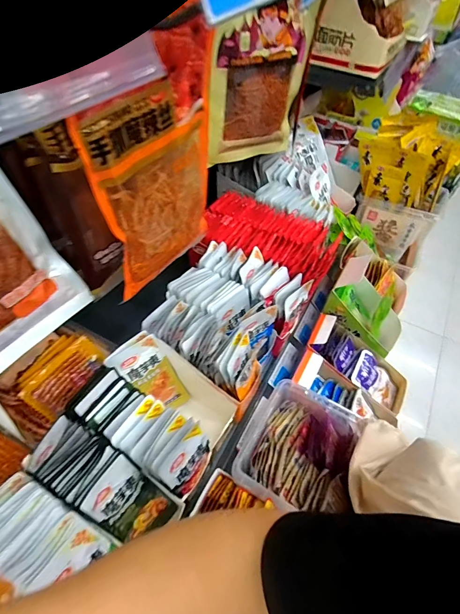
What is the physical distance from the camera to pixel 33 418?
0.45 meters

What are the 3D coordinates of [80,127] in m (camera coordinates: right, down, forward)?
(-0.098, -0.117, 0.227)

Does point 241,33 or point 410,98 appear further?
point 410,98

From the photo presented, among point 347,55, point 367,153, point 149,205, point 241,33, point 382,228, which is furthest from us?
point 382,228

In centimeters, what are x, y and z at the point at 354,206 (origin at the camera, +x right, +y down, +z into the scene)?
(28.7, -23.2, 80.2)

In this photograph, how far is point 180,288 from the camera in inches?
20.81

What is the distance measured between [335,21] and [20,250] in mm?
643

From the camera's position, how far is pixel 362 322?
2.126 feet

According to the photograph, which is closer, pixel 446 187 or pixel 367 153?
pixel 367 153

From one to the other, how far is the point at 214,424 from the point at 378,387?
0.933 feet

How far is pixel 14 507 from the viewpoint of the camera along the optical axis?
345 mm

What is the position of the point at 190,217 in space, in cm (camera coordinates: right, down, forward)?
(-4.2, -9.6, 37.0)

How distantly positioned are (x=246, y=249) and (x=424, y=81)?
2.990 ft

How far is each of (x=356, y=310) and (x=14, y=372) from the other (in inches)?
22.09

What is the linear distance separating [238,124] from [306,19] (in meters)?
0.16

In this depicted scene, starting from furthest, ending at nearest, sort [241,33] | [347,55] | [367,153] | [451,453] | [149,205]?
1. [367,153]
2. [347,55]
3. [241,33]
4. [451,453]
5. [149,205]

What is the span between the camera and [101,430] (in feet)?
1.35

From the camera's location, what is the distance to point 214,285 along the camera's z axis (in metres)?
0.53

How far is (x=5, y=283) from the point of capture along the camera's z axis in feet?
1.04

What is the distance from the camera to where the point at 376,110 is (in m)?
0.96

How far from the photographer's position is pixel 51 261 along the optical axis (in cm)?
34.8

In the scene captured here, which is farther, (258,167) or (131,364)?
(258,167)

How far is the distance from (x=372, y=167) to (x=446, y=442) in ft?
2.02
